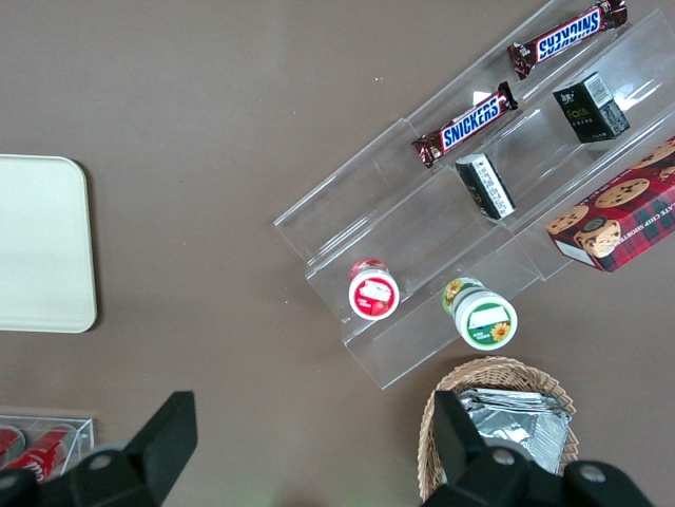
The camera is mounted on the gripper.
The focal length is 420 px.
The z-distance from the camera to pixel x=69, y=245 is 58.7 centimetres.
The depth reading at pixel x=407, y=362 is 53.7 centimetres.
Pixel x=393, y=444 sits 65.3 centimetres from the camera.
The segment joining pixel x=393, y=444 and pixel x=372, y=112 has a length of 49.6 centimetres.
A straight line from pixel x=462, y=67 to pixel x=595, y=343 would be 44.2 centimetres long.
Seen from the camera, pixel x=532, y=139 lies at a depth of 56.7 centimetres.
